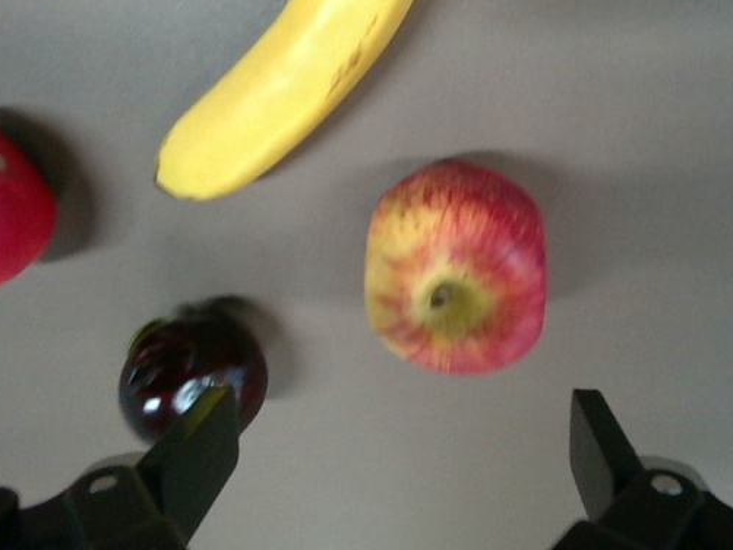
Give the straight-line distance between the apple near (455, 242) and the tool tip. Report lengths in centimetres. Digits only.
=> 5.5
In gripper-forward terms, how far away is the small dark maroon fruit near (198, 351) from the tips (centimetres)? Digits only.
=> 7.6
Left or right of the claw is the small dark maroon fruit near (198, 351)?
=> left
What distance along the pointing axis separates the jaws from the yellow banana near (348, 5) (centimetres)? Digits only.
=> 2.7
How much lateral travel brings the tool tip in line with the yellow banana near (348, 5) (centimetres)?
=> 1.8 to the left
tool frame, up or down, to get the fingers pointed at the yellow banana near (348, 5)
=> up
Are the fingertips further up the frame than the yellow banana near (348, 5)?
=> no
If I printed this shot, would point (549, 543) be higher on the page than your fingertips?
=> no
